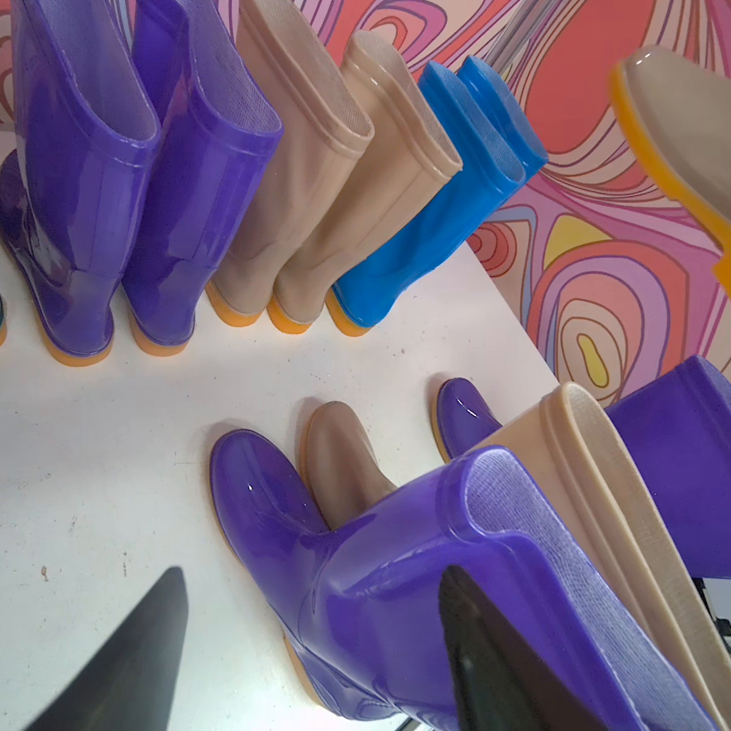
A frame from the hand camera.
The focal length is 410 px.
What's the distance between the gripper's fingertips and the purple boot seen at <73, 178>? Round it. 8 in
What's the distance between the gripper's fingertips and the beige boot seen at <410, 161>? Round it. 13 in
